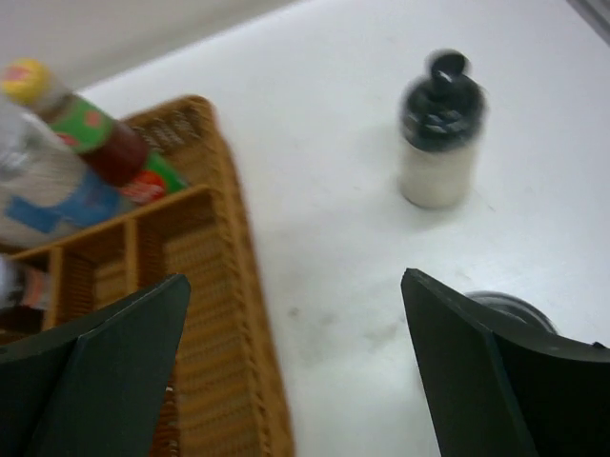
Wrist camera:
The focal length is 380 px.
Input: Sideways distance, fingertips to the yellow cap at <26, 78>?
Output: 18.2 centimetres left
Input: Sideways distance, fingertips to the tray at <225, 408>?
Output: 6.3 centimetres left
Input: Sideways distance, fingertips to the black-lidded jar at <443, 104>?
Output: 9.8 centimetres right
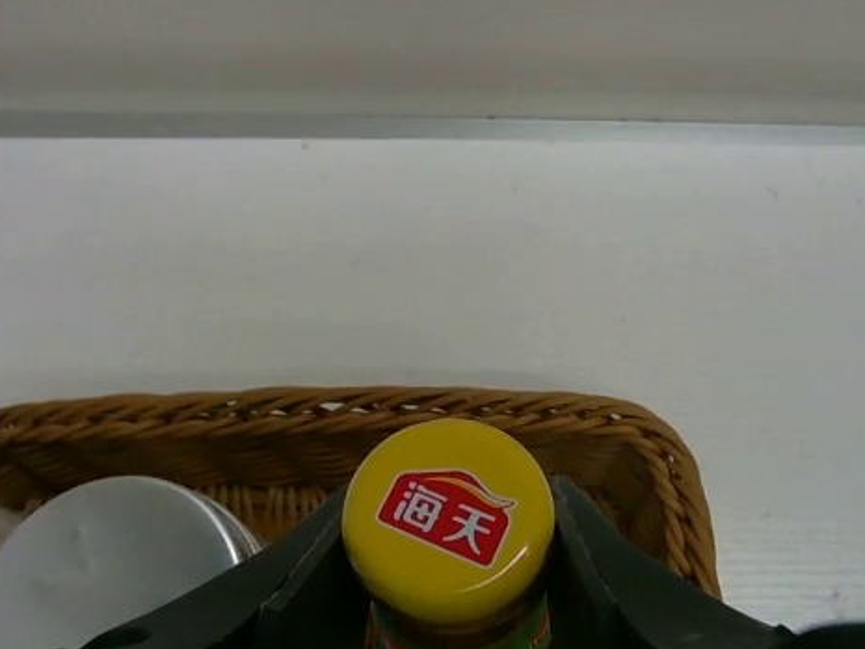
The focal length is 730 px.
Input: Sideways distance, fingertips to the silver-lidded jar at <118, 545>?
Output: 7.1 centimetres left
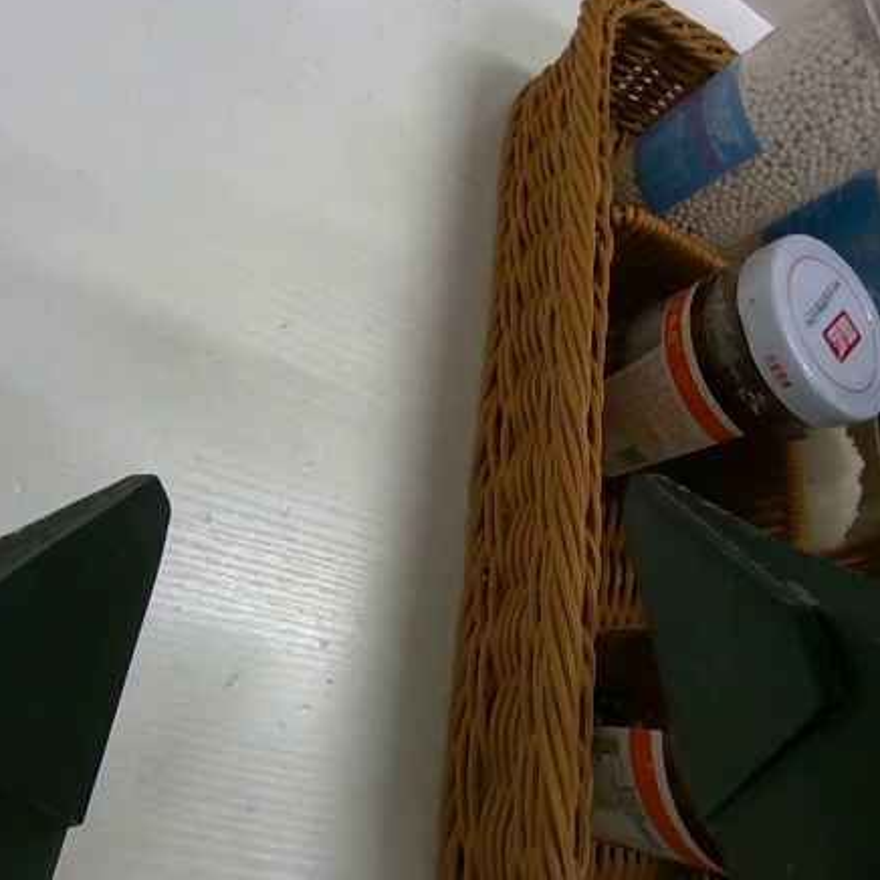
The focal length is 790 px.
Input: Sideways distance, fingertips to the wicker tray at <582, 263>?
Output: 5.7 centimetres right
